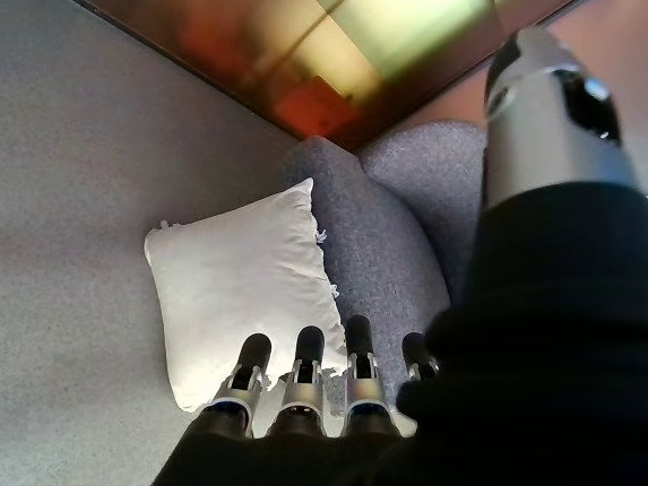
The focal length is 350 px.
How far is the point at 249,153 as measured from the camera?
1.242 metres

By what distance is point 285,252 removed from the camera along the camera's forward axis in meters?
0.652

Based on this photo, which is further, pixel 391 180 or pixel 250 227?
pixel 391 180

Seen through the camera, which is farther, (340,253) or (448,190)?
(448,190)

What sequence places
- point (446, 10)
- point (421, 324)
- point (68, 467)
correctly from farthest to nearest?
point (446, 10), point (421, 324), point (68, 467)

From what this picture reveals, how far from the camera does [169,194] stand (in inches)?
35.51

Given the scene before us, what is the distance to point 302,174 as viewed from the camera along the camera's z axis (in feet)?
2.607

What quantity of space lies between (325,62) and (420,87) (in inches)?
17.17

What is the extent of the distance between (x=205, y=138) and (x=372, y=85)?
703mm

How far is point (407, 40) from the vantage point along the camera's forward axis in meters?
1.257

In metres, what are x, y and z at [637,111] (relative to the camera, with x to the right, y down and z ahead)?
(0.989, -0.416, 1.081)

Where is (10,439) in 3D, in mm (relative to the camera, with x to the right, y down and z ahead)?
(-459, 289, 510)

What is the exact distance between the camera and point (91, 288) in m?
0.674

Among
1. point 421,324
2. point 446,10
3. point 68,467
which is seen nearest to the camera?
point 68,467

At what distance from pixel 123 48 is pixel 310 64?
0.581 meters

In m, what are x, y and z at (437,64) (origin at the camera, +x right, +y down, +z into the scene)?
(0.443, -0.696, 1.374)

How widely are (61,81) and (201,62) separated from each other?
47.2cm

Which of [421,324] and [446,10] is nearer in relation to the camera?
[421,324]

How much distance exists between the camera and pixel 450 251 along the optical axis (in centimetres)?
116.0

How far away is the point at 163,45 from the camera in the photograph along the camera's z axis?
1.097m

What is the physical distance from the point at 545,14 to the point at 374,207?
1.093m

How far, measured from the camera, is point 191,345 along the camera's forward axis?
2.136ft

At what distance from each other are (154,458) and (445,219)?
0.993 meters
